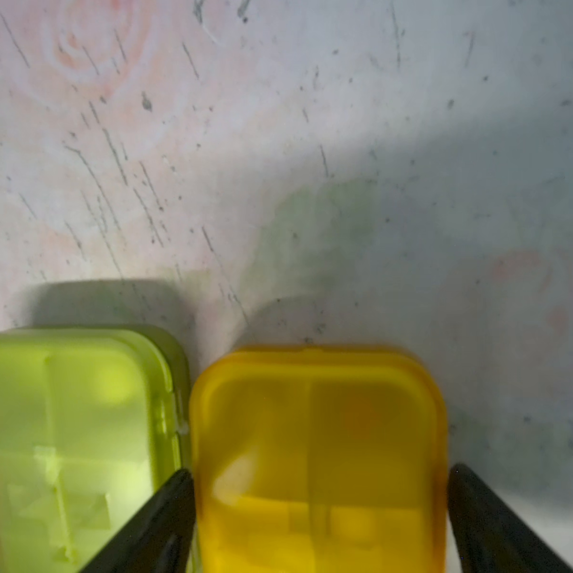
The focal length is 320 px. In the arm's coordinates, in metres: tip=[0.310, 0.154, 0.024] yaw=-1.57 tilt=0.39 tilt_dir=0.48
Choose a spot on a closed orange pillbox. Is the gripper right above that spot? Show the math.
Closed orange pillbox: pixel (317, 447)
Where the gripper would land: (314, 479)
Offset right in the picture ≈ 0.002 m
Offset up in the picture ≈ 0.015 m
Picture right, in the arm's axes = (cos(yaw), sin(yaw)) = (cos(-1.57), sin(-1.57)) = (0.001, -1.000)
Picture up, in the arm's axes = (-sin(yaw), cos(yaw)) = (1.000, 0.001)
Move = offset right × picture right + offset up × picture up = 0.002 × (0.001, -1.000) + 0.015 × (1.000, 0.001) = (0.015, -0.002) m
Goal = tip + move = (0.310, 0.154) + (0.015, -0.002) = (0.325, 0.152) m
Distance to move = √(0.015² + (-0.002)²) = 0.015 m
Lined up (within 0.02 m)? 0.015 < 0.02, so yes
